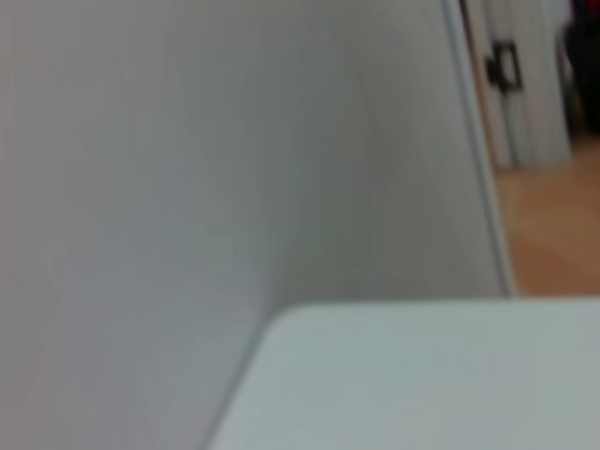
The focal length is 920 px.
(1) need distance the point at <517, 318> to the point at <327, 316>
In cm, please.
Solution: 13.4 cm.
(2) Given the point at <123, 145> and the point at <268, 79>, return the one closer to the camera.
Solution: The point at <123, 145>.
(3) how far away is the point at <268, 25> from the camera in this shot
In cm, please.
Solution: 71.5 cm.
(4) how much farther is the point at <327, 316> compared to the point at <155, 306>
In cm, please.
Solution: 12.3 cm.
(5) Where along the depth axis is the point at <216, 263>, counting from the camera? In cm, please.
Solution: 61.2 cm.
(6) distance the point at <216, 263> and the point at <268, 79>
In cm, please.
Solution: 17.0 cm.
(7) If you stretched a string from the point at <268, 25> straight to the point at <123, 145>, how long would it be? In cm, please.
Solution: 23.4 cm.
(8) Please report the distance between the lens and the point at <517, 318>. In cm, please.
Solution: 60.4 cm.
